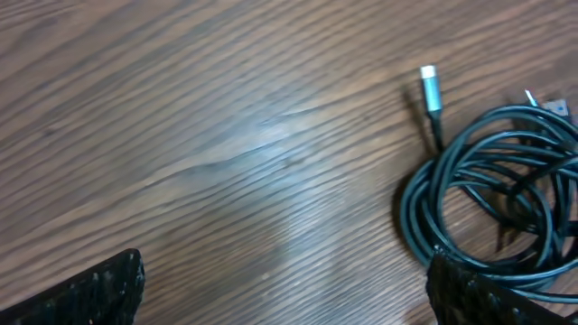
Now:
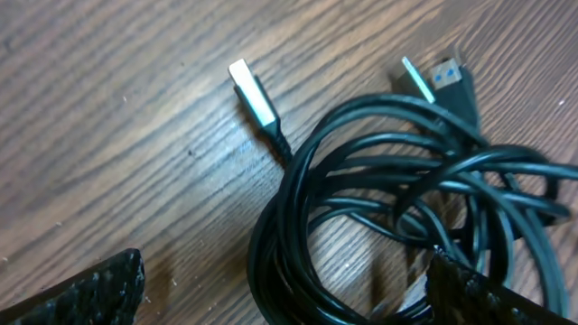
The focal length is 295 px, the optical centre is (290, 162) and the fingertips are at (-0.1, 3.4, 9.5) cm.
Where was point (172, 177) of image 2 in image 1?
[351, 131]
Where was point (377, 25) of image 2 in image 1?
[506, 64]
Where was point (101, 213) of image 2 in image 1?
[302, 142]
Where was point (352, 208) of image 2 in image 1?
[473, 183]
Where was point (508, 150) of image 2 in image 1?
out of view
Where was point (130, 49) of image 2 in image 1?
[338, 38]
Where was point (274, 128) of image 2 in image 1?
[435, 115]
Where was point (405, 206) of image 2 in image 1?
[521, 187]
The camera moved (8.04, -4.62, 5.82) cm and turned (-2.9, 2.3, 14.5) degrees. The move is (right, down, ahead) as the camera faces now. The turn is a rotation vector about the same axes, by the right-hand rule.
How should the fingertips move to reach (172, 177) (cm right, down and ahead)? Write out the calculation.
Match in image 1: (351, 131)
Lens distortion: small
Corrected for the turn = (351, 131) rotated by (2.9, -2.3, -14.5) degrees = (328, 103)
Disparity in x = 328 - 172 = 156 px
Pixels from centre = 328 - 290 = 38 px
Depth = (focal length × move right - pixels from centre × move ahead) / disparity = (295 × 8.04 - 38 × 5.82) / 156 = (2371.8 - 221.16) / 156 = 2150.64 / 156 = 13.8 cm
Right of the camera = (x - centre x) × depth / focal length = (172 - 290) × 13.8 / 295 = -5.5 cm
Down from the camera = (y - centre y) × depth / focal length = (177 - 162) × 13.8 / 295 = 0.7 cm
From the fingertips = (right, down, depth) - fingertips = (-5.5, 0.7, 13.8) - (-0.1, 3.4, 9.5) = (-5.4, -2.7, 4.3) cm
Between the fingers? no
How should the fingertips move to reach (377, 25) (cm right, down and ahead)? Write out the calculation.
Match in image 1: (506, 64)
Lens distortion: small
Corrected for the turn = (506, 64) rotated by (2.9, -2.3, -14.5) degrees = (460, 0)
Disparity in x = 460 - 377 = 83 px
Pixels from centre = 460 - 290 = 170 px
Depth = (focal length × move right - pixels from centre × move ahead) / disparity = (295 × 8.04 - 170 × 5.82) / 83 = (2371.8 - 989.4) / 83 = 1382.4 / 83 = 16.7 cm
Right of the camera = (x - centre x) × depth / focal length = (377 - 290) × 16.7 / 295 = 4.9 cm
Down from the camera = (y - centre y) × depth / focal length = (25 - 162) × 16.7 / 295 = -7.8 cm
From the fingertips = (right, down, depth) - fingertips = (4.9, -7.8, 16.7) - (-0.1, 3.4, 9.5) = (5.0, -11.2, 7.2) cm
Between the fingers? no
